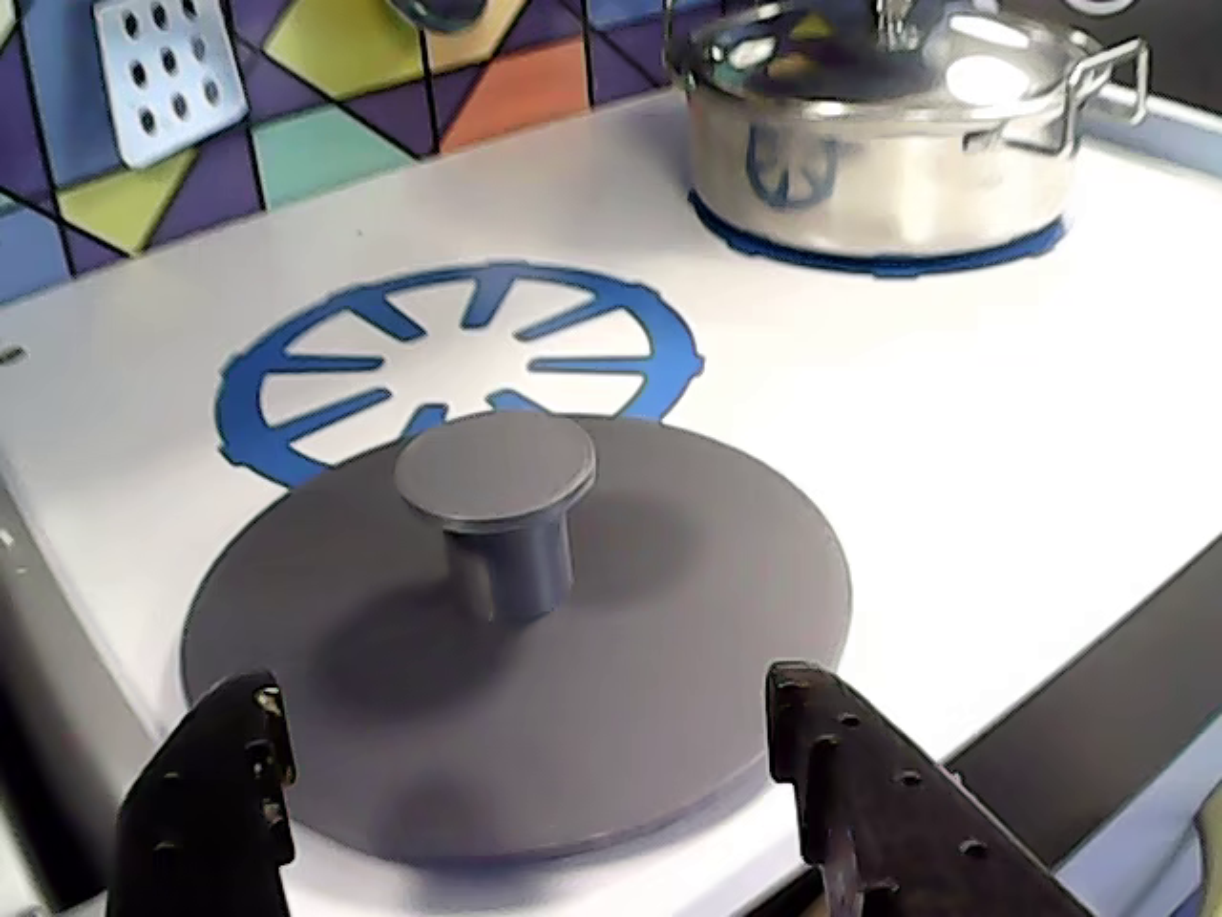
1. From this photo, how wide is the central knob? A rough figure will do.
About 22 mm.
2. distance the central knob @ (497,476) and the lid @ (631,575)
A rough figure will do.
About 27 mm.
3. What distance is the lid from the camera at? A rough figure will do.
About 176 mm.
